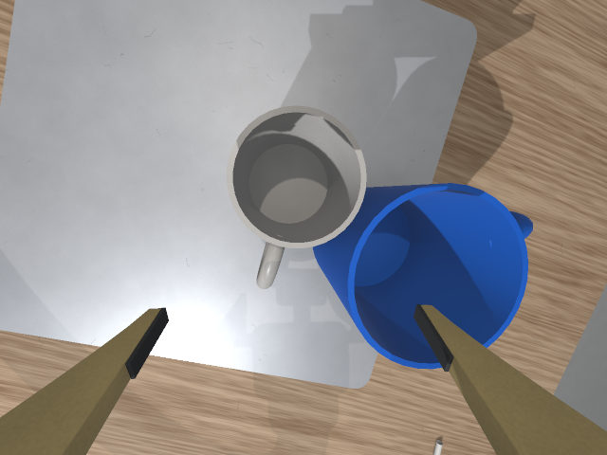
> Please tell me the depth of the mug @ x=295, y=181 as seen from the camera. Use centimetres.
I'd say 21.3cm.
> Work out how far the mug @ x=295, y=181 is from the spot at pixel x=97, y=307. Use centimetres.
19.2cm or so.
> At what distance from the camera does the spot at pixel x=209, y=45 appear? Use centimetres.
Looks like 19.6cm.
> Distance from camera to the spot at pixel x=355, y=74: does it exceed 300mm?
no
